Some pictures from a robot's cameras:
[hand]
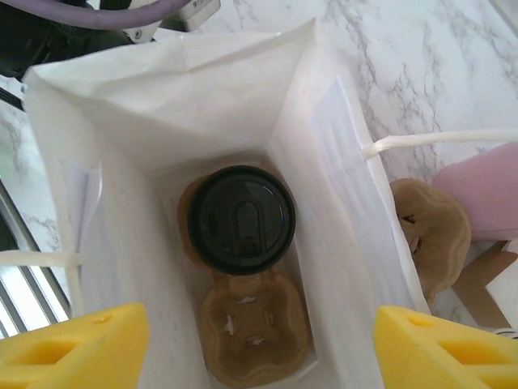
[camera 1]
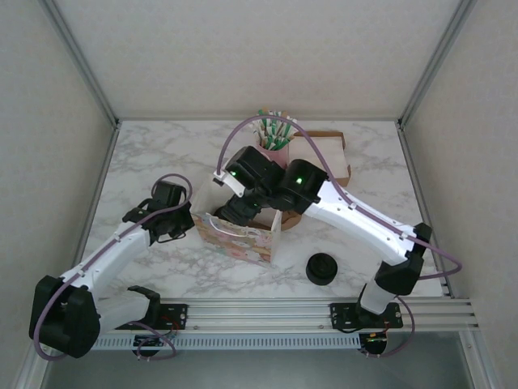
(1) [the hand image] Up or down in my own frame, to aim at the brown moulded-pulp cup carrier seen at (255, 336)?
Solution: Down
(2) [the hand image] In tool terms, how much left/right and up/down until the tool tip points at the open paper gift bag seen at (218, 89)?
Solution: 2.2 centimeters left and 5.0 centimeters up
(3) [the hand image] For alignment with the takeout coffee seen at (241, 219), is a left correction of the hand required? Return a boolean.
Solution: True
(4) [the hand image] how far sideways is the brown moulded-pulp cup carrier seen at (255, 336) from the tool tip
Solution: 0.6 centimeters left
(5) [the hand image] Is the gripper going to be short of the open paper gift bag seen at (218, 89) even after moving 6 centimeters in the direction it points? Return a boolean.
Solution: True
